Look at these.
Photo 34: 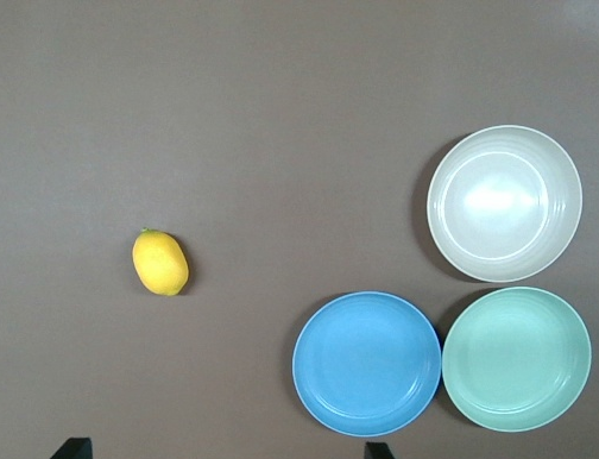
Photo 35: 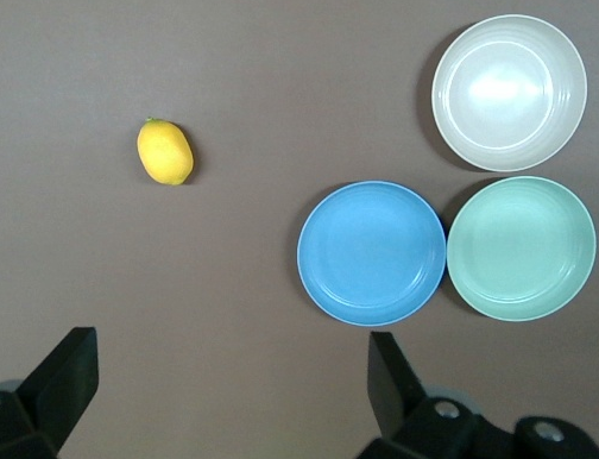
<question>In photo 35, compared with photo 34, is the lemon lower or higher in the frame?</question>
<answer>higher</answer>
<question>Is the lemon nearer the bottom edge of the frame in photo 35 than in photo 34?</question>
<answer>no</answer>
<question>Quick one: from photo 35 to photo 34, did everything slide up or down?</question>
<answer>down</answer>
